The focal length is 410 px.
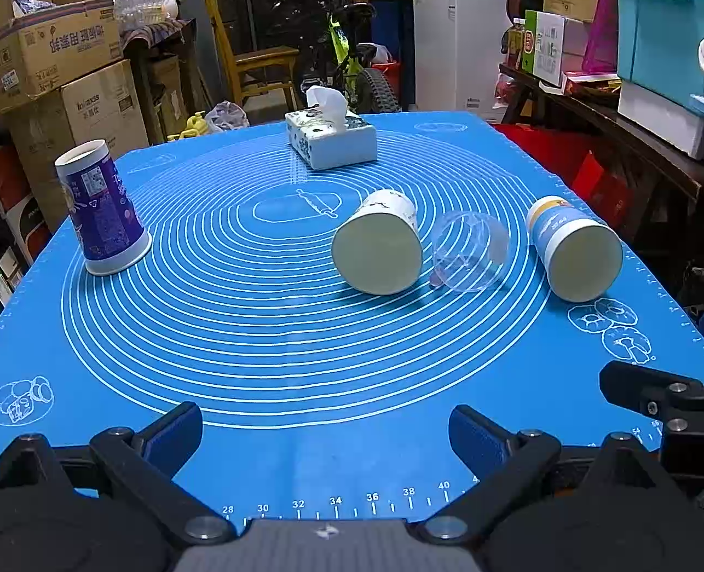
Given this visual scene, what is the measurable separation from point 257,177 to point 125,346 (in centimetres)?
30.2

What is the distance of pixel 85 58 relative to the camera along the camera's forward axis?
83.6 centimetres

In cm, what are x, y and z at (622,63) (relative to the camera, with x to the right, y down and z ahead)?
(60.2, -50.0, 66.0)

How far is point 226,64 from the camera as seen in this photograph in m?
1.826

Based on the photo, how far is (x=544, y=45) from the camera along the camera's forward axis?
0.930m

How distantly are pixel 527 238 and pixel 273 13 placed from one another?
10.170ft

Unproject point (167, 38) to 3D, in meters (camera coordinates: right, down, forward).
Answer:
(-0.710, -1.001, 1.292)

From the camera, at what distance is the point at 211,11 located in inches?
64.79

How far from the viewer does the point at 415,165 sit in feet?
1.692

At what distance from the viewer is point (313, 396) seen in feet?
0.814

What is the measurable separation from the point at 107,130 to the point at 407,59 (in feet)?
5.385

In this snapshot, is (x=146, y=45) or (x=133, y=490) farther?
(x=146, y=45)

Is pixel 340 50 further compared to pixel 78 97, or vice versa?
pixel 340 50

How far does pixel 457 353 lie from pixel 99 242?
0.339 metres

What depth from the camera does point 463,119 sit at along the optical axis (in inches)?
26.98

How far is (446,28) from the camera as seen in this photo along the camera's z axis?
4.536 ft

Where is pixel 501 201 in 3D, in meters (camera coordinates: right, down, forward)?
(0.169, -0.097, 0.437)

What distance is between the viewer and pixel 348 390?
25.0 cm

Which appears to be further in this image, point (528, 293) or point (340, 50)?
point (340, 50)

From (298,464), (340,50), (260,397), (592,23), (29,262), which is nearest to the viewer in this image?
(298,464)

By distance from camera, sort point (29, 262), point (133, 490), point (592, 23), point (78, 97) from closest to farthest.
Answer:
point (133, 490) < point (592, 23) < point (78, 97) < point (29, 262)

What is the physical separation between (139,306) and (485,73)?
153.4 centimetres

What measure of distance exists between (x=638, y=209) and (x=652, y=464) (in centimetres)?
84.3
